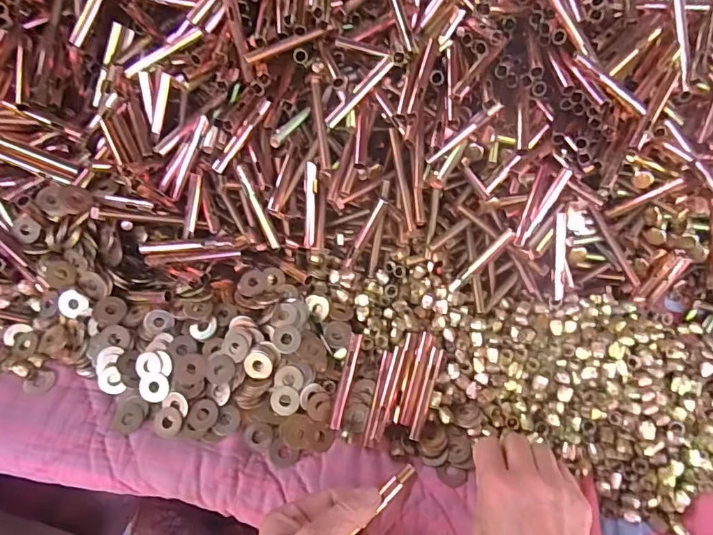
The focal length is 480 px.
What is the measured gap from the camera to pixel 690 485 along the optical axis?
0.396 meters

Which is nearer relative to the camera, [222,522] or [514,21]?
[222,522]

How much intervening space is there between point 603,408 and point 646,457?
0.050m

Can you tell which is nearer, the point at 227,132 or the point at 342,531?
the point at 342,531

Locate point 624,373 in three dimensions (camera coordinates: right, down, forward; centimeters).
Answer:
(23.4, 9.3, 41.9)

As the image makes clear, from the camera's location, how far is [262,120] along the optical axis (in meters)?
0.464

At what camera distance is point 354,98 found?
17.76 inches

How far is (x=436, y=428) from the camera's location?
0.432 meters

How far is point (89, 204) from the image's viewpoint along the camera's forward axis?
0.444 m

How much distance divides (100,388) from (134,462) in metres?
0.078

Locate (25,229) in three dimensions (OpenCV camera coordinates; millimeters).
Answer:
(-306, -35, 450)

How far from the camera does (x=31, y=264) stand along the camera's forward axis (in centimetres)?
44.4

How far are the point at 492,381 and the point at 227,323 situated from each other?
24.8 cm

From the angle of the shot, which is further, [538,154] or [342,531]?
[538,154]

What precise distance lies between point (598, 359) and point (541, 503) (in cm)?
16.4

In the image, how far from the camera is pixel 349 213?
49.7 cm

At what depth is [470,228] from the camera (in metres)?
0.491

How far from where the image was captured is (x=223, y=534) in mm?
399

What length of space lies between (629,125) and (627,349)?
0.210 metres

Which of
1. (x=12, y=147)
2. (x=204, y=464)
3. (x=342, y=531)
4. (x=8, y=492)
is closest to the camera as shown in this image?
(x=342, y=531)

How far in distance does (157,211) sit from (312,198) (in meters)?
0.142

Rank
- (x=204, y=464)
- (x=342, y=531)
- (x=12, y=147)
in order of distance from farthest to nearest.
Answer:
(x=12, y=147) > (x=204, y=464) > (x=342, y=531)

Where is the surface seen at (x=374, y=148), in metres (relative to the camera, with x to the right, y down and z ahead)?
(0.018, -0.123, 0.498)
